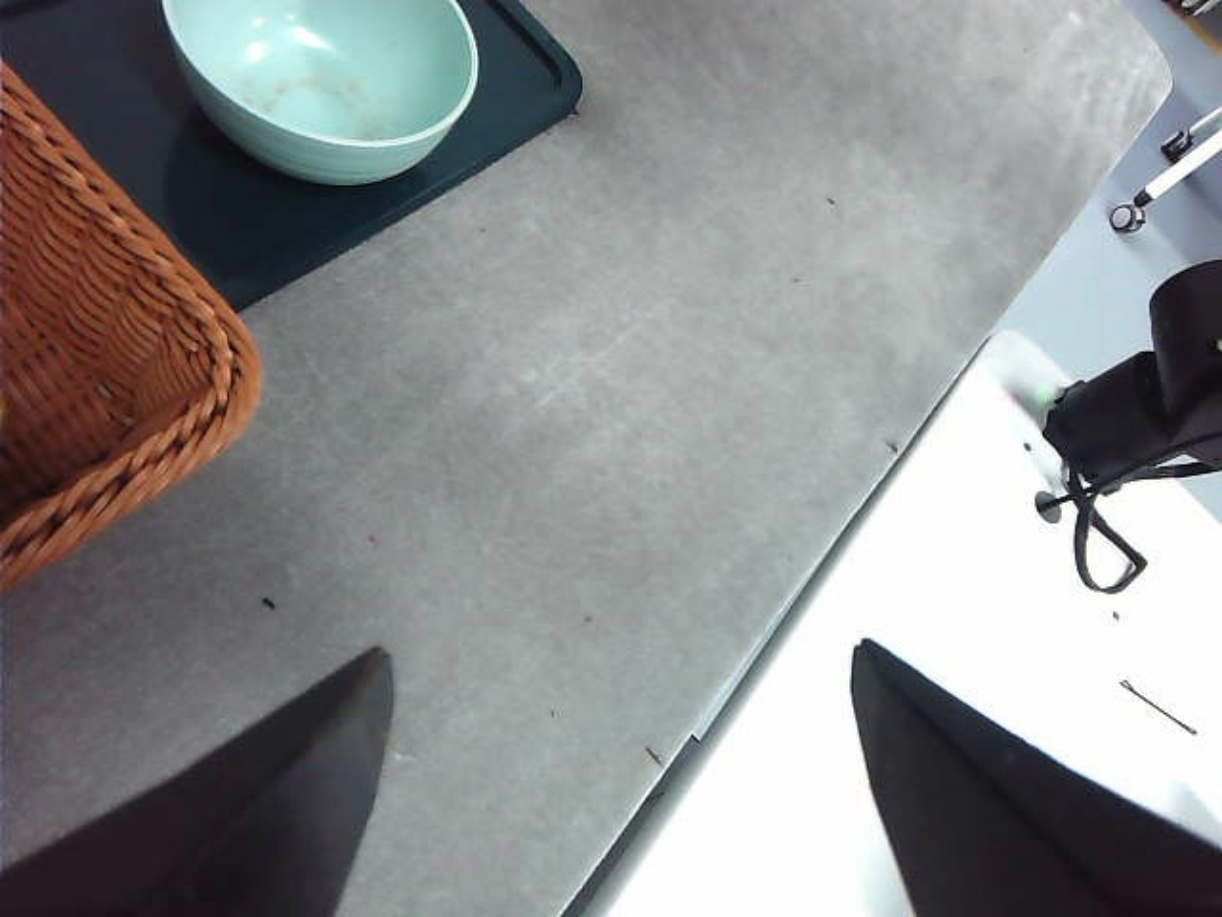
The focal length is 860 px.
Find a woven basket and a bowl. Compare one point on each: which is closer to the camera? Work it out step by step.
Woven basket: at (128, 363), depth ≈ 29.8 cm
Bowl: at (337, 90), depth ≈ 40.5 cm
Depths: 29.8 < 40.5
Closer to the camera: woven basket
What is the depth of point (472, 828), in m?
0.31
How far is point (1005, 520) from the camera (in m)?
0.48
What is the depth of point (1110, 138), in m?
0.70
